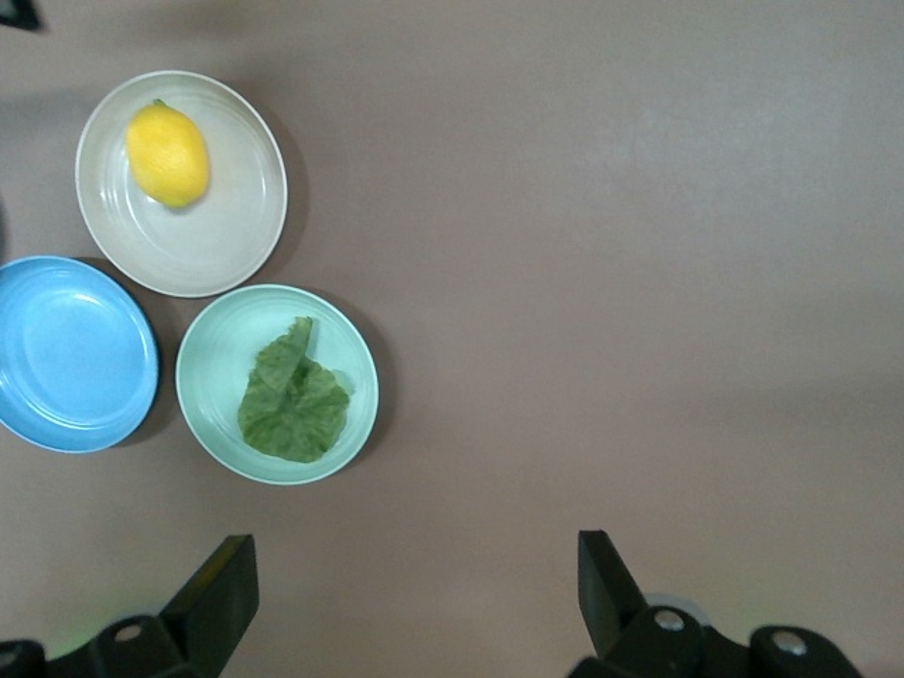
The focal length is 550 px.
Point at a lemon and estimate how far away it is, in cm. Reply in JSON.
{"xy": [164, 141], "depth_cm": 44.6}
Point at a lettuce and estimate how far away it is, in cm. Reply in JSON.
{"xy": [293, 408], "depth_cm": 53.1}
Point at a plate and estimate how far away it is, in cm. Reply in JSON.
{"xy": [195, 250], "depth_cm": 51.6}
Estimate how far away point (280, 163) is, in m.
0.48
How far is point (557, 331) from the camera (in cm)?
51.2
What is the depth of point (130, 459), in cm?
57.3
